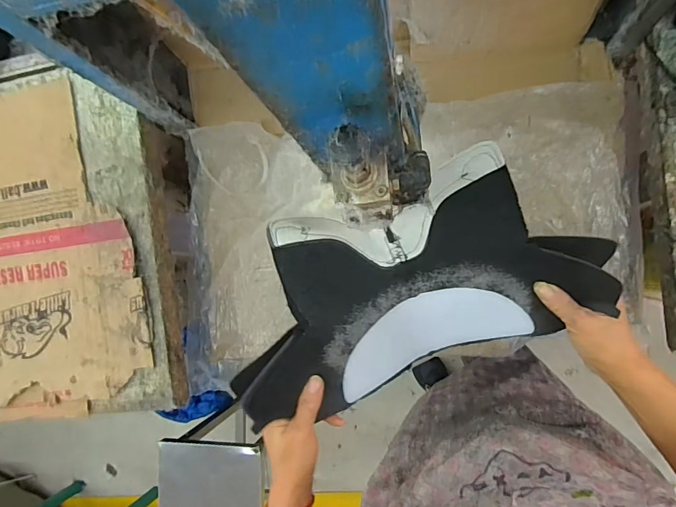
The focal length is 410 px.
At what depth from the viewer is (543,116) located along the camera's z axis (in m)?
0.57

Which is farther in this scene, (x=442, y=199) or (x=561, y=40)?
(x=561, y=40)

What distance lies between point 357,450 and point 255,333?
78.9 cm

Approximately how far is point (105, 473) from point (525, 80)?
1.69m

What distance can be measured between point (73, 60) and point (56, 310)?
36.2 centimetres

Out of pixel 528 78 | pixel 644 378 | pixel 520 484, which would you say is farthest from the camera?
pixel 528 78

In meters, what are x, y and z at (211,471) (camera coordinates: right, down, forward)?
(-0.266, 0.464, 0.832)

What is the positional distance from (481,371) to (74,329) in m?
0.69

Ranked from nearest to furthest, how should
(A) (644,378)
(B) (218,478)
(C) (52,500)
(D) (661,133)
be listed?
(A) (644,378), (D) (661,133), (B) (218,478), (C) (52,500)

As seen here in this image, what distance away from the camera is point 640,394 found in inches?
13.12

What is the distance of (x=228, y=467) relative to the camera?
849 millimetres

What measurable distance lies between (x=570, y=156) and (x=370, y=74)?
506 millimetres

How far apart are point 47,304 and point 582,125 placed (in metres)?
0.82

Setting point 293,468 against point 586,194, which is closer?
point 293,468

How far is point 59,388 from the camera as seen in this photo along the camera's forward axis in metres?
0.62

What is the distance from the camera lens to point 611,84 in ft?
1.85

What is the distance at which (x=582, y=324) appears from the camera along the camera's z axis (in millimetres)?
361

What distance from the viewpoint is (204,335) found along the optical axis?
685mm

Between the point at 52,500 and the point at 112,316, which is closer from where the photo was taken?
the point at 112,316

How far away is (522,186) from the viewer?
57.9 cm

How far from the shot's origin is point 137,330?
23.54 inches

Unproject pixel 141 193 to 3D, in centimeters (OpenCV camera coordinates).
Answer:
(-27.9, -8.2, 61.0)

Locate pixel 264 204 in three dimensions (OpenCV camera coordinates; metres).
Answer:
(-0.114, -0.074, 0.660)
